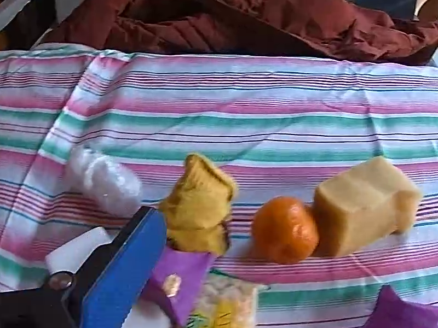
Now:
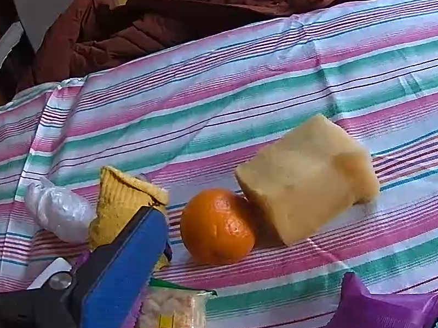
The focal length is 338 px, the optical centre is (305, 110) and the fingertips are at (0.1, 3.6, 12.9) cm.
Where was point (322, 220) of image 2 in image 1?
[367, 241]
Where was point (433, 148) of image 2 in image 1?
out of view
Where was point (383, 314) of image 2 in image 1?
[415, 315]
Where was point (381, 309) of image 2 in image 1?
[414, 312]
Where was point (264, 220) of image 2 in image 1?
[326, 232]
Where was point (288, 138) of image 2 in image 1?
[358, 169]
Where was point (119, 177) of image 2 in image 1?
[208, 166]
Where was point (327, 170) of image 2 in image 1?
[389, 202]
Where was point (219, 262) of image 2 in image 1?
[283, 260]
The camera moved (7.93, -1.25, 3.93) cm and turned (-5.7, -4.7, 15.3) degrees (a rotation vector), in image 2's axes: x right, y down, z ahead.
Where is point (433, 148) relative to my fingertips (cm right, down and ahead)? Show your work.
In image 1: out of view, so can't triangulate
Estimated depth ≈ 23.7 cm
Right of the camera ≈ 9.5 cm
Down from the camera ≈ 2.8 cm
From the fingertips = (right, down, depth) − fingertips = (9.5, 2.8, 23.7) − (0.1, 3.6, 12.9) = (9.4, -0.8, 10.8) cm
Between the fingers? no
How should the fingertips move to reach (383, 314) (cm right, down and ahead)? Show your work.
In image 1: (415, 315)
Lens distortion: too large to triangulate
Estimated depth ≈ 14.4 cm
Right of the camera ≈ 3.9 cm
Down from the camera ≈ 10.2 cm
From the fingertips = (right, down, depth) − fingertips = (3.9, 10.2, 14.4) − (0.1, 3.6, 12.9) = (3.8, 6.6, 1.5) cm
Between the fingers? no
